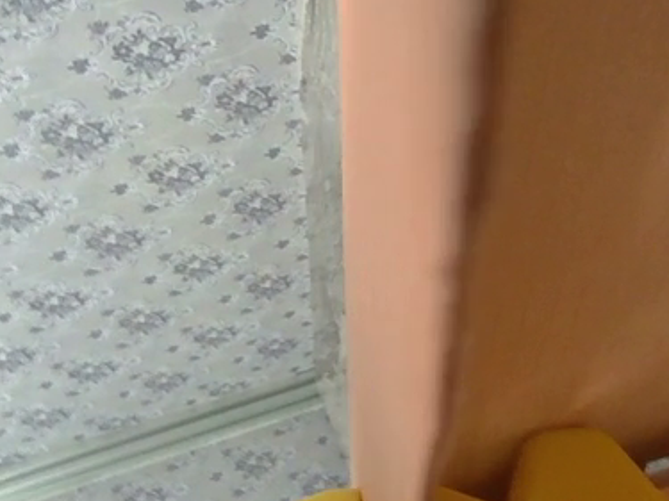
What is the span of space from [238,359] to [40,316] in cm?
22.4

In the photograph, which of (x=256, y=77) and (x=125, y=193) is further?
(x=125, y=193)

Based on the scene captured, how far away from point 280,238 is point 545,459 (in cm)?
57.1

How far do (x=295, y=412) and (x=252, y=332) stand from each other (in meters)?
0.141

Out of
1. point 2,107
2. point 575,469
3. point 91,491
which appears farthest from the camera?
point 91,491

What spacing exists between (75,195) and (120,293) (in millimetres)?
126

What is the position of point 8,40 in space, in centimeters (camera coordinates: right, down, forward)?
(-21.0, -13.6, 45.9)

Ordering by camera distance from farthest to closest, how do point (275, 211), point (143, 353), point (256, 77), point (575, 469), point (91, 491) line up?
point (91, 491), point (143, 353), point (275, 211), point (256, 77), point (575, 469)

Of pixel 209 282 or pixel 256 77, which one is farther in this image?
pixel 209 282

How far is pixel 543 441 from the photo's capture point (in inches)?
4.46

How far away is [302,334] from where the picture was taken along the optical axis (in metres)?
0.793

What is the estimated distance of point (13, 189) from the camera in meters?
0.540

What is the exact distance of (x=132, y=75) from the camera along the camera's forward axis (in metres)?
0.506

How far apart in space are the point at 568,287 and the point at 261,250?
1.932 ft

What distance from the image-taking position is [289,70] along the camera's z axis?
1.785 ft

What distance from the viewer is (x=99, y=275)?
63.0 cm

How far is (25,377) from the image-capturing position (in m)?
0.693

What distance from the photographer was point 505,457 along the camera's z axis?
0.381 ft

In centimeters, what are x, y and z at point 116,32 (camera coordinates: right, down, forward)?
(-14.7, -14.7, 48.0)

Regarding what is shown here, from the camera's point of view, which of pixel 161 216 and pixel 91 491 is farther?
pixel 91 491

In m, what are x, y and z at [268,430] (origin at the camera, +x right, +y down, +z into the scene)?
(-0.078, 0.215, 0.836)

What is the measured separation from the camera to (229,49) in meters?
0.516

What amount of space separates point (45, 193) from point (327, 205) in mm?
220
